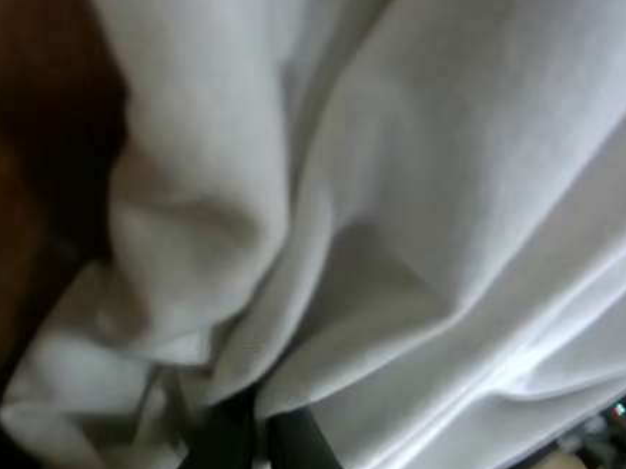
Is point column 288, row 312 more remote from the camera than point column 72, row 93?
yes
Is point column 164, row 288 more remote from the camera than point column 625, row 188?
no
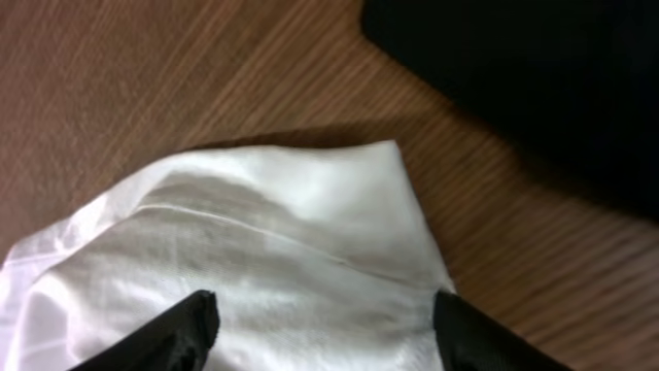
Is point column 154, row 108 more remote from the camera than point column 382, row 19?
yes
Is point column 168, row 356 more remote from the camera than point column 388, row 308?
no
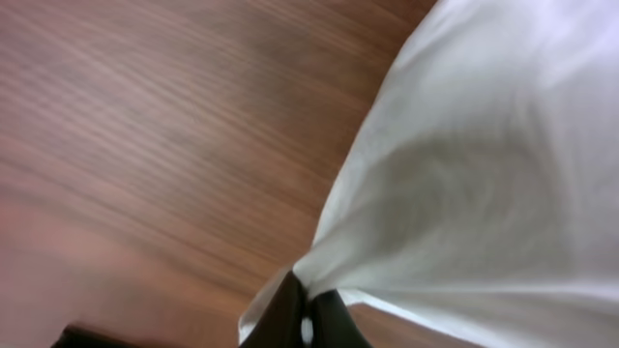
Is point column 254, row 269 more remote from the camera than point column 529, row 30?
yes
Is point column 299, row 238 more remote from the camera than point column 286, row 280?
yes
